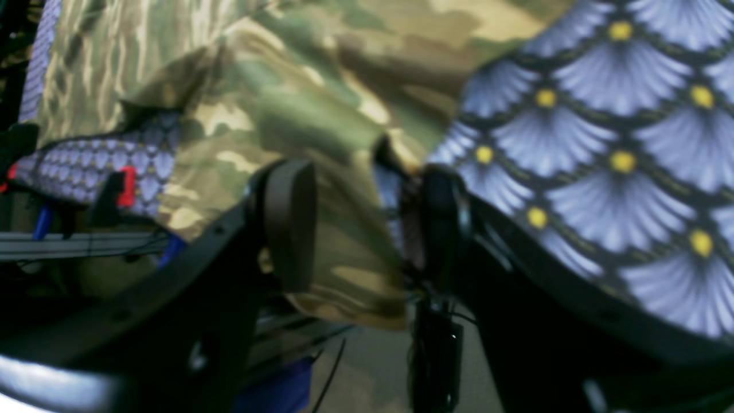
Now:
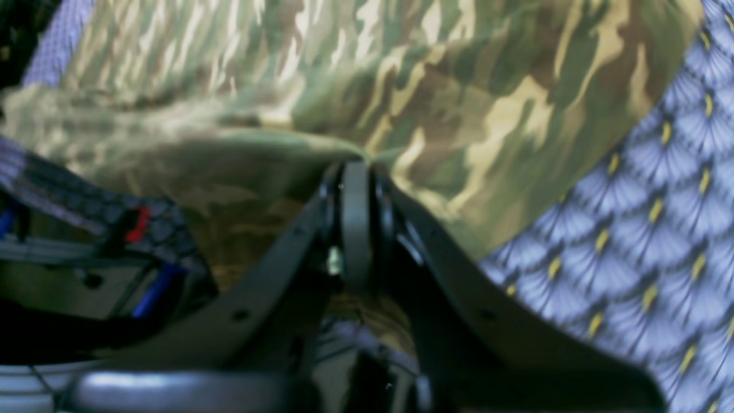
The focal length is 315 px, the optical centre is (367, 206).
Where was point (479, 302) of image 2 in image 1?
on the gripper
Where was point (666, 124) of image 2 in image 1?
out of view
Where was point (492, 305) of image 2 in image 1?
on the gripper
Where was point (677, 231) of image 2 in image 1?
out of view
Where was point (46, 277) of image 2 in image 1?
[126, 269]
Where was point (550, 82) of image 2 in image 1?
out of view
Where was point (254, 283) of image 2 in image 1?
on the gripper
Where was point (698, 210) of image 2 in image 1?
out of view
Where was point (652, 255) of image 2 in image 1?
out of view
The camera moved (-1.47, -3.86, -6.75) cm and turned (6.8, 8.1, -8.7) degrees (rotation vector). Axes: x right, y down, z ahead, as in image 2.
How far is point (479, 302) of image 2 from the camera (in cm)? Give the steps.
Match in image 1: it moves with the camera, so can't triangulate
Depth ≈ 6.1 cm
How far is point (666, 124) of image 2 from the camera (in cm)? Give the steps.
Match in image 1: out of view, so can't triangulate
Depth ≈ 16.3 cm
